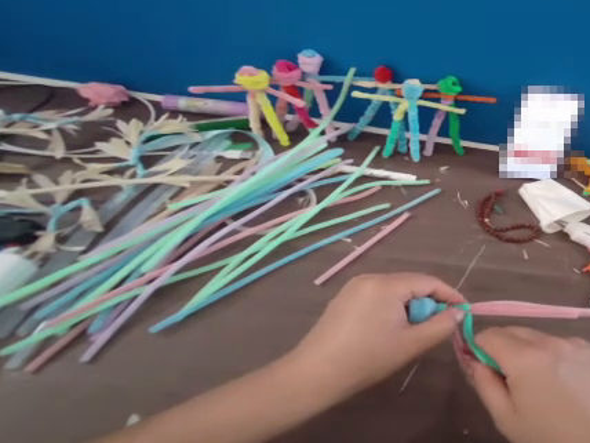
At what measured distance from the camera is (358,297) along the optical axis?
304 millimetres

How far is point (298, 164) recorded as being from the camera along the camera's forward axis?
0.535m

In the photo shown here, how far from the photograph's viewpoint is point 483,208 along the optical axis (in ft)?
1.607

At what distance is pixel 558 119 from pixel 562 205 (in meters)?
0.133

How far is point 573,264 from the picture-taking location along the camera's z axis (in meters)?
0.427

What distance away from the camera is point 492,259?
451 millimetres

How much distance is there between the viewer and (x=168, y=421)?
29.8 cm

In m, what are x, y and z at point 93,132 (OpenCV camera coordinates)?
(-0.202, -0.134, 0.611)

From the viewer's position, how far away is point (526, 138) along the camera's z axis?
0.467 metres

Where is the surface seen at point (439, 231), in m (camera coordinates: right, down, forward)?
(0.141, 0.021, 0.478)

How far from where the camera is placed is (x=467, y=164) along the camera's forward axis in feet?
1.756

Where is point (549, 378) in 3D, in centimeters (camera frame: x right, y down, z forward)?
(13.7, 12.3, 24.8)

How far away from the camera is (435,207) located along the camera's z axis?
0.500 metres
